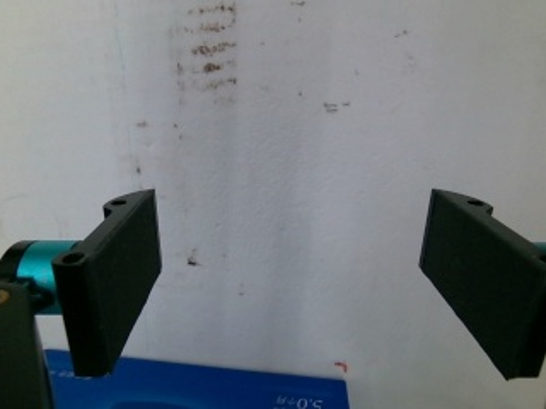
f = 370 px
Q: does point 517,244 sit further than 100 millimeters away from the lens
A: no
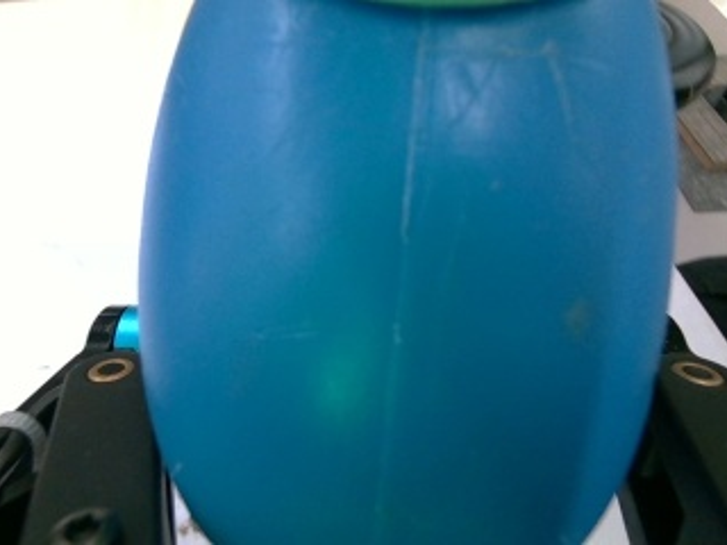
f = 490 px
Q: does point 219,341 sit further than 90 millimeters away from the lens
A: no
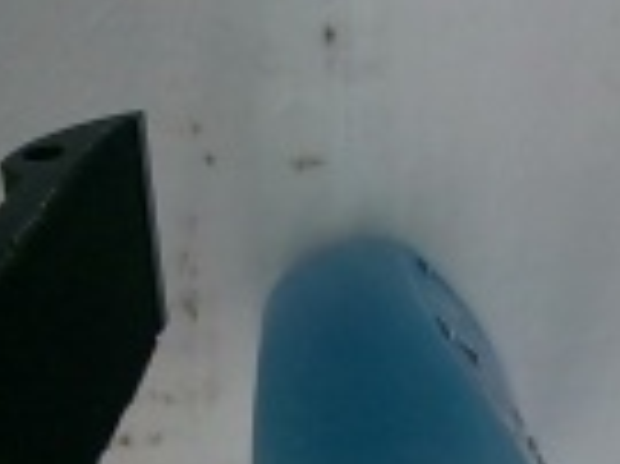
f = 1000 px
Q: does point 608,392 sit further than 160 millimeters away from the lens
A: yes
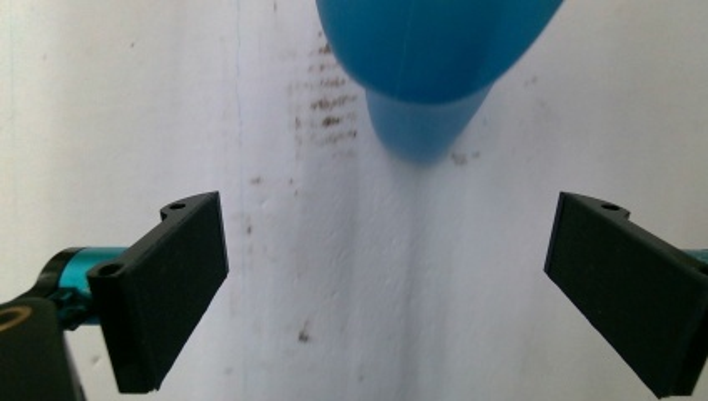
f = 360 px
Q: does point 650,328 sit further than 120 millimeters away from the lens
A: no
